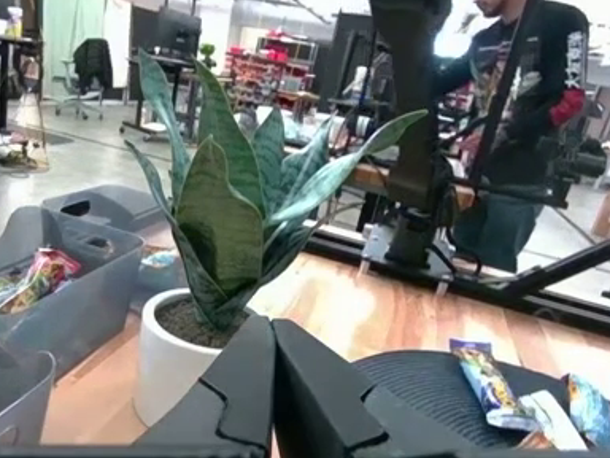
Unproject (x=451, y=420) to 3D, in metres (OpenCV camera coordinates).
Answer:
(0.118, 0.157, 0.432)

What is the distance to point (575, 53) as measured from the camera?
1.416m

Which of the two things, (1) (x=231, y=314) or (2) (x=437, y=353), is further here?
(2) (x=437, y=353)

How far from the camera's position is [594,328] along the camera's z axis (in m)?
0.725

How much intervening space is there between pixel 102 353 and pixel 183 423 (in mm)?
399

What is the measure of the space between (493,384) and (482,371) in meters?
0.021

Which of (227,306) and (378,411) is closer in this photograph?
(378,411)

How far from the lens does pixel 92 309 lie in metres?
0.386

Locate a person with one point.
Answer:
[520, 108]

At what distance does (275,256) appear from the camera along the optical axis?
0.340 m

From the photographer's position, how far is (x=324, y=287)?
2.211 feet

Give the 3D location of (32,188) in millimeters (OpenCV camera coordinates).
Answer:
(-1833, -278, 3254)

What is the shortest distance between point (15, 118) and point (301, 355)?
470.4 centimetres

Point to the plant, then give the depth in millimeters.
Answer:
[227,236], 314 millimeters

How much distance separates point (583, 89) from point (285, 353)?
1569 mm

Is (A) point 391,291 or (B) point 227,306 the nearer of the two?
(B) point 227,306

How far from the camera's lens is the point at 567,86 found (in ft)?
4.698

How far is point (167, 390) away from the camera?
1.101ft

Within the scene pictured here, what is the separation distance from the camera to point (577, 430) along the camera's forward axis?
0.442 metres
